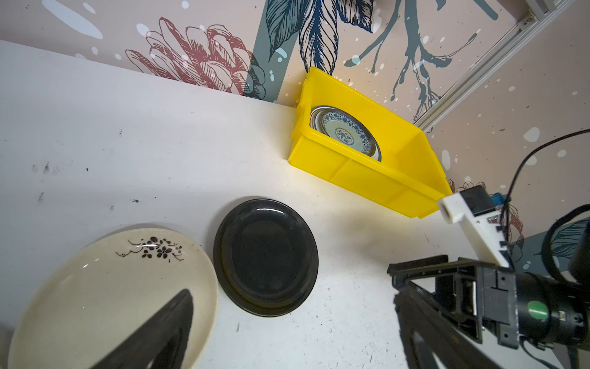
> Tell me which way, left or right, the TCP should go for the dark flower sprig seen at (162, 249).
Left
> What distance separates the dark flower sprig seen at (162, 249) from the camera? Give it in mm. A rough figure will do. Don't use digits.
Two hundred forty-six millimetres
